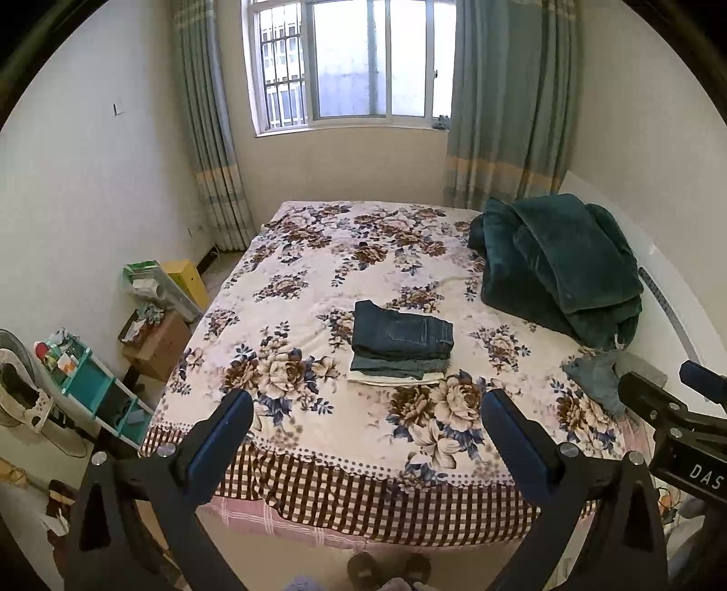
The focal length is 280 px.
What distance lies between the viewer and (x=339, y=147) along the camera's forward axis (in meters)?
1.76

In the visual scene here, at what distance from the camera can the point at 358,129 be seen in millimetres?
1659

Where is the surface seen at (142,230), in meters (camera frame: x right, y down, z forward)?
(-1.634, -0.529, 1.443)

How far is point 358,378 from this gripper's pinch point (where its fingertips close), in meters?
0.77

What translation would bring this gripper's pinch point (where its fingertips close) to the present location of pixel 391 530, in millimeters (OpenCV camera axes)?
(57, 532, 389)

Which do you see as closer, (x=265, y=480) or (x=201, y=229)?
(x=265, y=480)

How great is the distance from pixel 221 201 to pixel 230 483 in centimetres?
213.6

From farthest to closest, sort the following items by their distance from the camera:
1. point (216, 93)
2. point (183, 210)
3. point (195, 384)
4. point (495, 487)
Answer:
point (183, 210), point (216, 93), point (195, 384), point (495, 487)

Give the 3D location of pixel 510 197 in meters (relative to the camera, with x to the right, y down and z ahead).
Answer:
(1.078, -0.813, 1.795)

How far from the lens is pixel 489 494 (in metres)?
0.57

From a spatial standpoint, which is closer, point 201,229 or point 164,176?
point 164,176

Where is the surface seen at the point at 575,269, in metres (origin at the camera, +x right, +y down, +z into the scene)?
(0.812, -0.136, 0.859)

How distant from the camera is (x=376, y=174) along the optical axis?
1878mm

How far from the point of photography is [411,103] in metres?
1.59

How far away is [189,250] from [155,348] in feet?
3.54

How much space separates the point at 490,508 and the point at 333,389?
1.985 feet

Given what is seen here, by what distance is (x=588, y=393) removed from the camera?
768 millimetres

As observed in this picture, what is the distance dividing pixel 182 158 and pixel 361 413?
2289 millimetres

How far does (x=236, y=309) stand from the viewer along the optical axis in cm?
114.0

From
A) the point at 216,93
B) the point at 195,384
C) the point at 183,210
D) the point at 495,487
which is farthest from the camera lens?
the point at 183,210

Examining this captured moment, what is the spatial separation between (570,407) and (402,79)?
2.12 metres

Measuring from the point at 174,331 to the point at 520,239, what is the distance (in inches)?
77.77

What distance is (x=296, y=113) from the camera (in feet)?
5.78

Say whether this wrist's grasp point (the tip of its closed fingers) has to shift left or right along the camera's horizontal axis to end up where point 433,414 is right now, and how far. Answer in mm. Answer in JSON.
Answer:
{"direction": "right", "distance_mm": 194}

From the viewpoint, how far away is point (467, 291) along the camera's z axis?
119.1 centimetres

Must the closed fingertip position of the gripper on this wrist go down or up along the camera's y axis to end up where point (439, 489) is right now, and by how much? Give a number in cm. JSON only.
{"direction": "down", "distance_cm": 45.6}

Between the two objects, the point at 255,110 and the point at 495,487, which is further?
the point at 255,110
